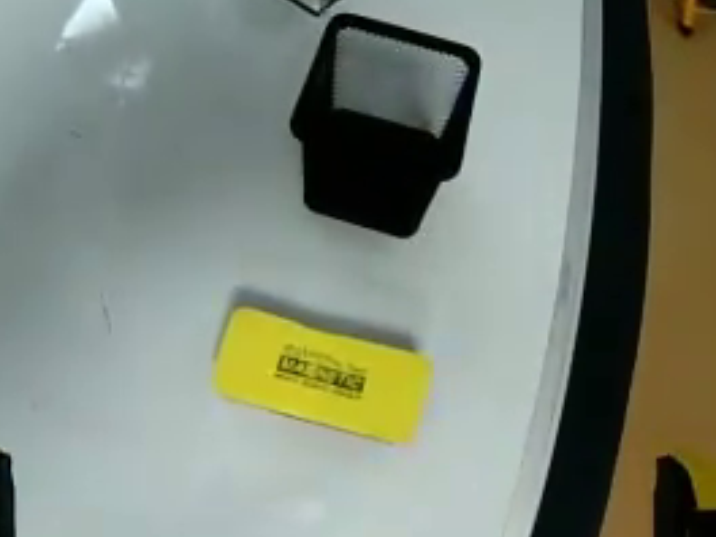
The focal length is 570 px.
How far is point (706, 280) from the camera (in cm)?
117.1
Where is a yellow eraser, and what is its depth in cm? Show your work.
Pixel: (340, 381)
Endpoints: (221, 348), (421, 402)
Span in pixels = √((421 − 221)² + (402 − 348)²) = 207 px
True span ≈ 10.7 cm
Depth = focal length × true span / span in pixels = 570 × 10.7 / 207 = 29.5 cm
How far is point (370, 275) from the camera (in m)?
0.334
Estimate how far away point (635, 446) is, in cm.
103.7
